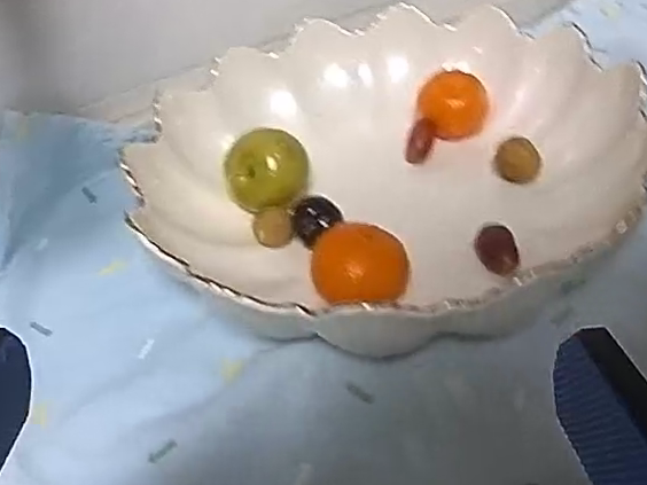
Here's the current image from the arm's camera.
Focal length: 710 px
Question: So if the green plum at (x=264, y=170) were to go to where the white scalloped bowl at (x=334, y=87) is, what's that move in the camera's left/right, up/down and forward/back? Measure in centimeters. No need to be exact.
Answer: 4 cm to the right, 5 cm up and 8 cm forward

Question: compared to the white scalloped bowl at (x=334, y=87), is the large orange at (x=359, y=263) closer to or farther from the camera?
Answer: closer

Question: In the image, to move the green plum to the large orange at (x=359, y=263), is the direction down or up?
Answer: down

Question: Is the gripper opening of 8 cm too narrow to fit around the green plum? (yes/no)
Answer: no

